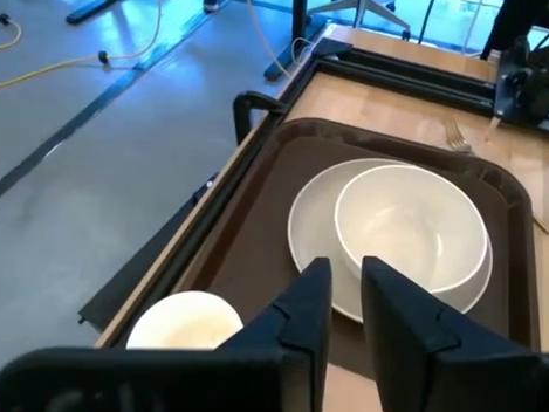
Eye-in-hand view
Prompt: How far is it from pixel (141, 309) over to pixel (175, 15)? Report lengths in inches. Reply in plain English.
Response: Close to 101 in.

Prompt: How far is it from pixel (338, 64) over to pixel (338, 330)? Report lengths in inches. Reply in plain English.
Response: Close to 18 in.

Prompt: How far is it from pixel (194, 25) over to pixel (326, 112)? Report lengths in inches. Reply in plain English.
Response: Close to 86 in.

Prompt: Pixel (338, 64) is further than pixel (338, 330) by how much? Report lengths in inches. Reply in plain English.
Response: Pixel (338, 64) is 11 in farther back.

Prompt: What's the range from the camera to pixel (175, 15)? Report lengths in inches. Reply in plain English.
Response: It's about 99 in away.

